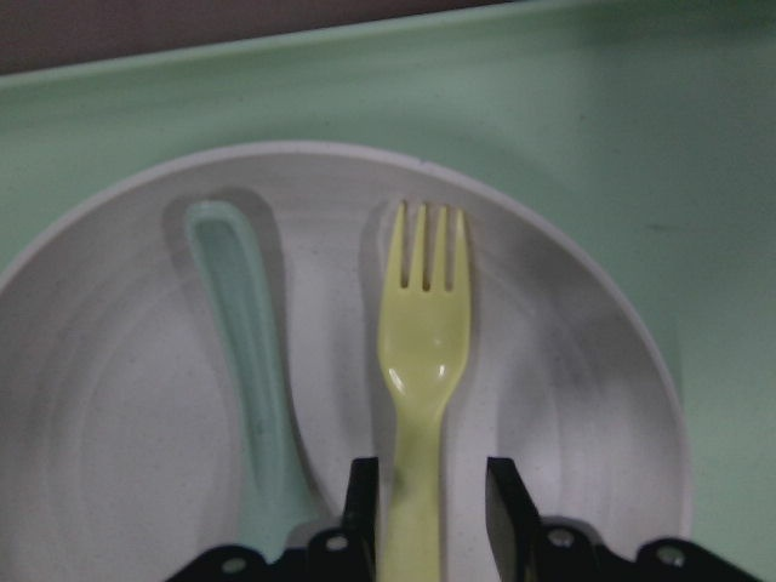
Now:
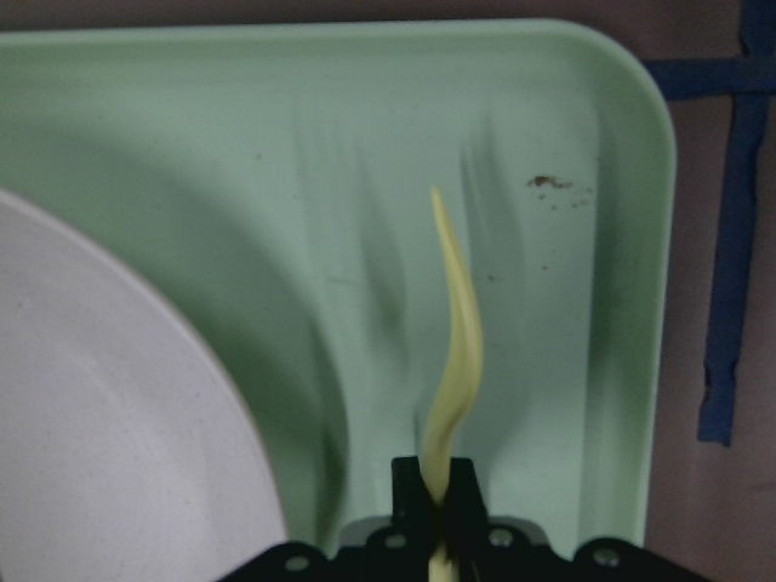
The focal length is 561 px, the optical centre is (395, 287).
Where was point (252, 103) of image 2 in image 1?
[577, 69]
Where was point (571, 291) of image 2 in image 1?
out of view
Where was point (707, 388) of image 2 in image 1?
out of view
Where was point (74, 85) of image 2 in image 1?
[415, 71]
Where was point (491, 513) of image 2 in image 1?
on the gripper
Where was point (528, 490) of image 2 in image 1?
out of view
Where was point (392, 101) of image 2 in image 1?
[703, 53]
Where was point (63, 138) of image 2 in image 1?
[406, 121]
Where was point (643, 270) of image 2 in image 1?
out of view
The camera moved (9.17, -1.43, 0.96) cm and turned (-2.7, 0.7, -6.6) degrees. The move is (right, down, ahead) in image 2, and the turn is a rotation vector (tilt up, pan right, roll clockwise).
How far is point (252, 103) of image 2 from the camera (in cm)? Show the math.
Same point in image 1: (577, 69)
Lens distortion: small
With the camera's turn undone = (577, 69) rotated by (2.7, -0.7, 6.6) degrees = (598, 62)
Disparity in x = 598 − 252 = 346 px
Pixels from centre = 598 − 395 = 203 px
Depth = (focal length × move right − pixels from centre × move ahead) ÷ disparity = (561 × 9.17 − 203 × 0.96) ÷ 346 = (5144.37 − 194.88) ÷ 346 = 4949.49 ÷ 346 = 14.3 cm
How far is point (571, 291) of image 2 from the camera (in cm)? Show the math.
Same point in image 1: out of view, so can't triangulate
Estimated depth ≈ 15.5 cm
